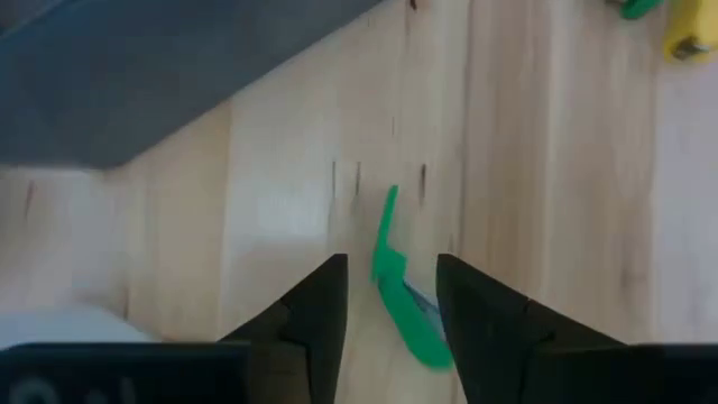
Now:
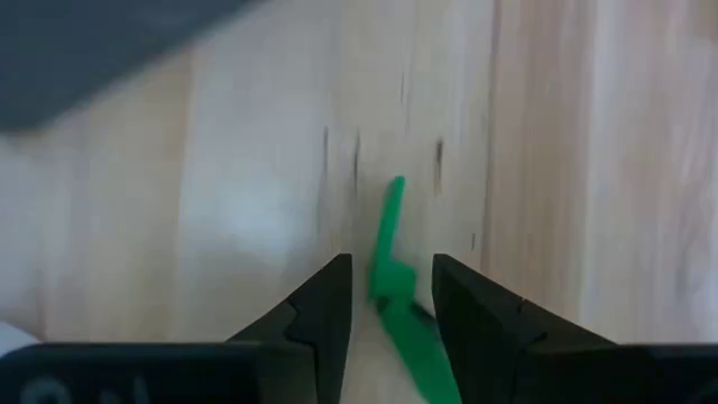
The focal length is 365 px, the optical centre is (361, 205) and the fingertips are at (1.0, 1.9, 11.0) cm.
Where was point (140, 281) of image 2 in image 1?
[196, 275]
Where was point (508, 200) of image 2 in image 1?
[479, 207]
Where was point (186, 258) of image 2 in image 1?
[231, 257]
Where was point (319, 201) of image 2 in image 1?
[329, 212]
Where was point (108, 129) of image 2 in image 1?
[170, 163]
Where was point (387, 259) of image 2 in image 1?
[384, 246]
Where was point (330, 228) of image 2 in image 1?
[338, 231]
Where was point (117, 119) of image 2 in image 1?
[177, 156]
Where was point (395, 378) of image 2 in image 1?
[391, 341]
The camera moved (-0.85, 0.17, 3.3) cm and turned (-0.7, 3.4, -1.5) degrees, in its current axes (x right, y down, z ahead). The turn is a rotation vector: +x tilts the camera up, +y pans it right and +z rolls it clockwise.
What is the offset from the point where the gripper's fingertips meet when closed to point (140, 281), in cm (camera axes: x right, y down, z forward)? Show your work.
In image 1: (196, 275)
Lens distortion: small
Corrected for the turn = (196, 275) rotated by (0.7, -3.4, 1.5) degrees = (168, 268)
Disparity in x = 168 - 140 = 28 px
Pixels from centre = 168 - 361 = -193 px
Depth = (focal length × move right - pixels from centre × move ahead) / disparity = (365 × (-0.85) - (-193) × 3.3) / 28 = (-310.25 - (-636.9)) / 28 = 326.65 / 28 = 11.7 cm
Right of the camera = (x - centre x) × depth / focal length = (140 - 361) × 11.7 / 365 = -7.1 cm
Down from the camera = (y - centre y) × depth / focal length = (281 - 205) × 11.7 / 365 = 2.4 cm
Offset = (right, down, depth) - fingertips = (-7.1, 2.4, 11.7) - (1.0, 1.9, 11.0) = (-8.1, 0.5, 0.7) cm
If I closed now, would that point be between the fingertips? no
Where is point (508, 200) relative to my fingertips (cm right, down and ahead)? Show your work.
In image 1: (479, 207)
Lens distortion: small
Corrected for the turn = (479, 207) rotated by (0.7, -3.4, 1.5) degrees = (455, 205)
Disparity in x = 455 - 508 = -53 px
Pixels from centre = 455 - 361 = 94 px
Depth = (focal length × move right - pixels from centre × move ahead) / disparity = (365 × (-0.85) - 94 × 3.3) / (-53) = (-310.25 - 310.2) / (-53) = -620.45 / (-53) = 11.7 cm
Right of the camera = (x - centre x) × depth / focal length = (508 - 361) × 11.7 / 365 = 4.7 cm
Down from the camera = (y - centre y) × depth / focal length = (200 - 205) × 11.7 / 365 = -0.2 cm
Offset = (right, down, depth) - fingertips = (4.7, -0.2, 11.7) - (1.0, 1.9, 11.0) = (3.7, -2.1, 0.7) cm
If I closed now, would that point be between the fingertips? maybe
